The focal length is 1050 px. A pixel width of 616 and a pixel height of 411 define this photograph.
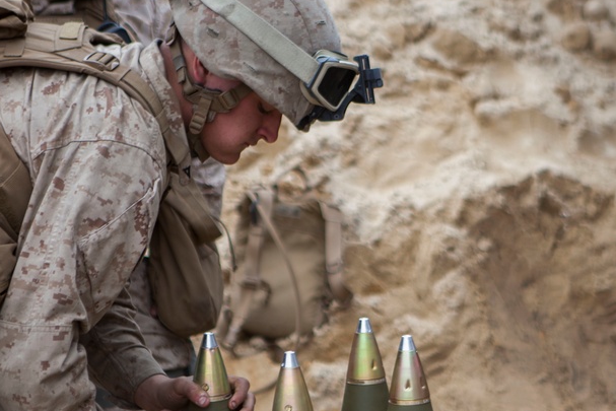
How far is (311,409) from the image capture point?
2302mm

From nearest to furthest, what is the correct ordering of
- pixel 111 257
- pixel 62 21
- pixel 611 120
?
pixel 111 257 → pixel 62 21 → pixel 611 120

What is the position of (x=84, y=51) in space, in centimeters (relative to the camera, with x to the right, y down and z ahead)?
(-48, -33, 230)

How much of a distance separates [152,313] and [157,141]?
0.85 meters

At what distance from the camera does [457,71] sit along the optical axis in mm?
5482

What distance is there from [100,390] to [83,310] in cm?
95

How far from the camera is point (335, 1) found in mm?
5708

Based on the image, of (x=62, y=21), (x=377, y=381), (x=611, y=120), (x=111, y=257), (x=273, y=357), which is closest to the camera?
(x=111, y=257)

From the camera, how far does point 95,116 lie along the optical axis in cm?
215

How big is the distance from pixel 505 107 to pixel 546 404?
1603 millimetres

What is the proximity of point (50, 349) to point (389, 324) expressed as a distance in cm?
264

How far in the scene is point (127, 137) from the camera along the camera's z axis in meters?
2.15

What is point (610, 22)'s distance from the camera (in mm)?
6100

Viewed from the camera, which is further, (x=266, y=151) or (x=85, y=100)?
(x=266, y=151)

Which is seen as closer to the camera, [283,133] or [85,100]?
[85,100]

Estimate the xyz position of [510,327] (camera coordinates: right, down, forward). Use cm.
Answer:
(90, 54, 463)

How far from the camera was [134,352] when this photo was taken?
8.60ft

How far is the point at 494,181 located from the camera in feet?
15.9

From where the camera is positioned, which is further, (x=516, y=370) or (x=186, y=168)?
(x=516, y=370)

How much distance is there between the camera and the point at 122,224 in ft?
6.94

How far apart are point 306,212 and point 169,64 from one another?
2.30 m

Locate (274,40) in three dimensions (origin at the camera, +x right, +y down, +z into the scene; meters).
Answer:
(-0.07, -0.35, 2.25)

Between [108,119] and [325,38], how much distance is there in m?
0.51
